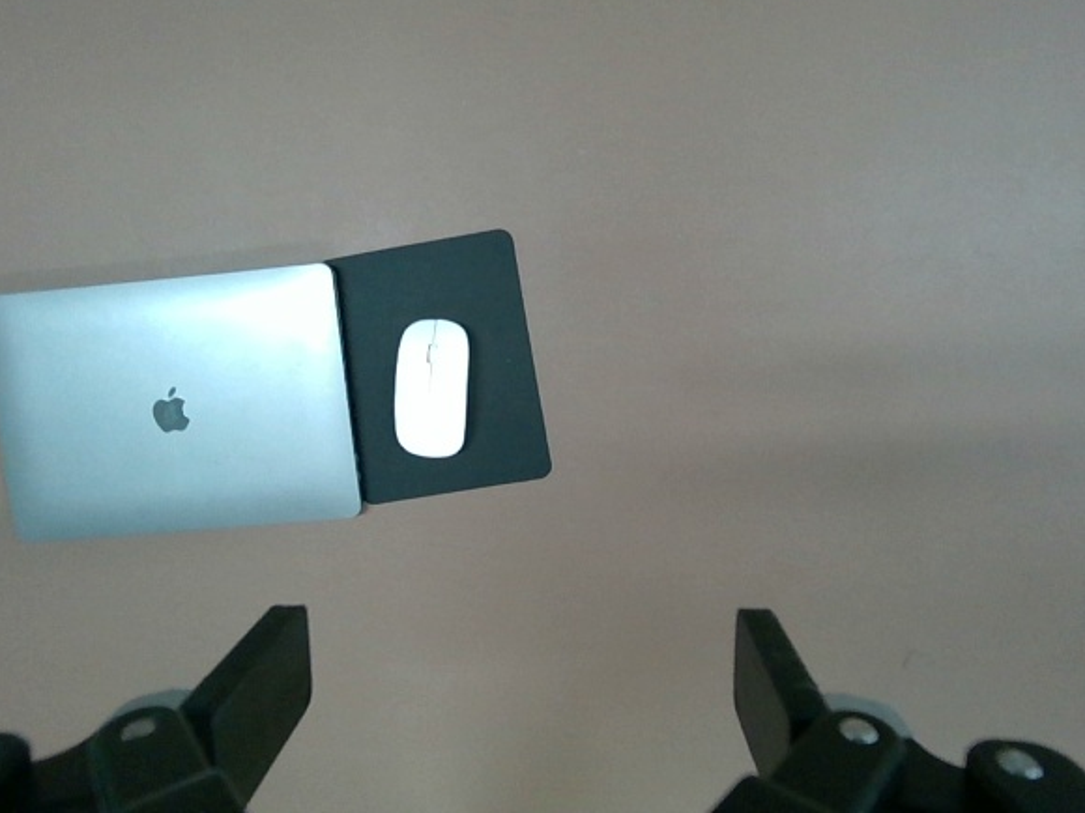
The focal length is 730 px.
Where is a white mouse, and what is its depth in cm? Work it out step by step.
Location: (434, 346)
Endpoints: (428, 457), (433, 320)
Size in the image = sqrt((433 - 428)^2 + (457 - 320)^2) = 137 px
Real size ≈ 11.2 cm
Distance = focal length * real size / size in the image = 730 * 11.2 / 137 = 59.7 cm
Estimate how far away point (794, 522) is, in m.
0.608
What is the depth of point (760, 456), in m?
0.603
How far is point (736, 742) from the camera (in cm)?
62.6
